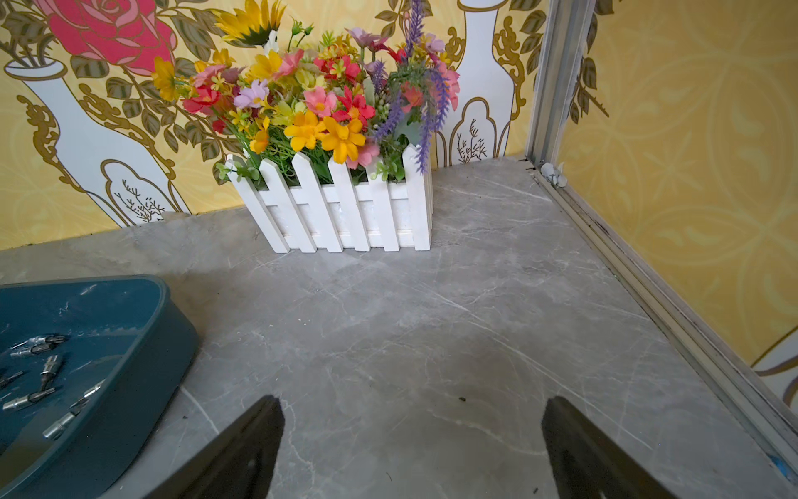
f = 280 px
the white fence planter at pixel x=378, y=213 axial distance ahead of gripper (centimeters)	23
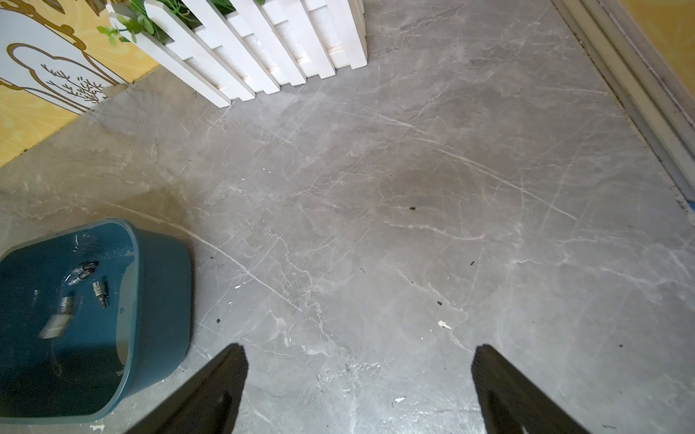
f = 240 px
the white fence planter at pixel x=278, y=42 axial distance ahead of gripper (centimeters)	22
